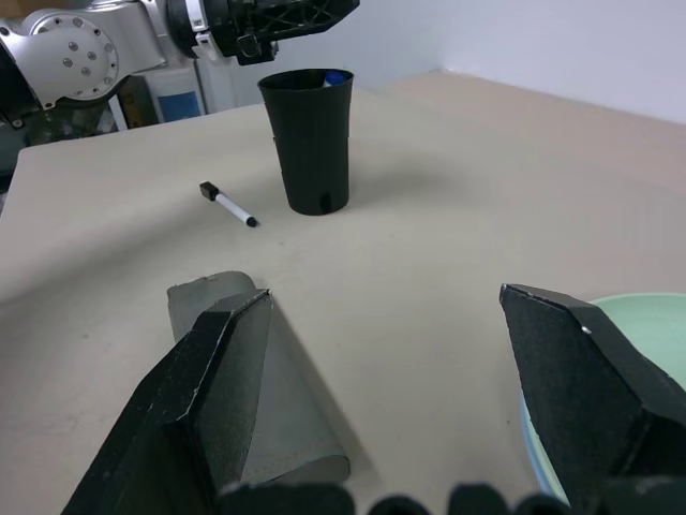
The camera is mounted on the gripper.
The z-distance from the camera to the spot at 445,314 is 0.26m.
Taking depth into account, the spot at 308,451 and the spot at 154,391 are 0.13m apart.
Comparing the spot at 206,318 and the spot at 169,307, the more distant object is the spot at 169,307.
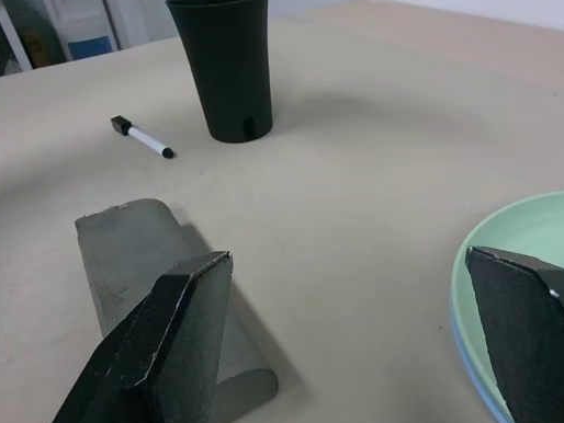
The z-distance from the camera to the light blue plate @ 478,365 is 0.15m.
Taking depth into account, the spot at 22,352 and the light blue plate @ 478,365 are 0.21m apart.
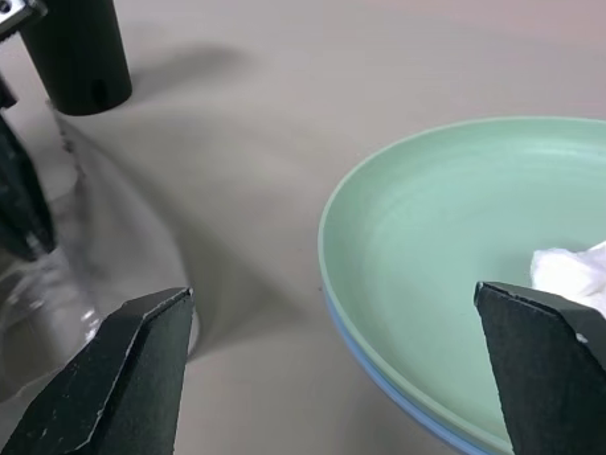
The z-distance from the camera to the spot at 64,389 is 0.06m.
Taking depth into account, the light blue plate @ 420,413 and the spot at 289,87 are 0.27m apart.
